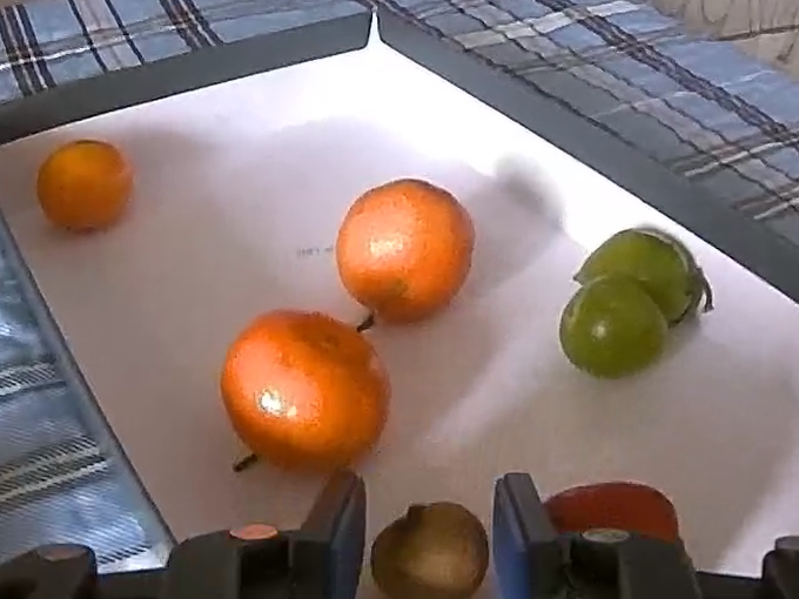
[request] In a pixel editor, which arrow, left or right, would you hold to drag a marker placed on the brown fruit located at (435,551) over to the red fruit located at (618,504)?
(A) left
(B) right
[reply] B
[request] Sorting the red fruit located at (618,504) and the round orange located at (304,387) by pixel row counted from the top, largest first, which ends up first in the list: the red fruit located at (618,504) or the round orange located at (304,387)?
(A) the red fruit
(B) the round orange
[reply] A
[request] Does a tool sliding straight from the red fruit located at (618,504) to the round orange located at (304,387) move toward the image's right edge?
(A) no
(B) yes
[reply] A
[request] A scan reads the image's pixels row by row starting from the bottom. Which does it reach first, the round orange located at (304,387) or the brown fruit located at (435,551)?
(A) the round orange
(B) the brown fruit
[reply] B
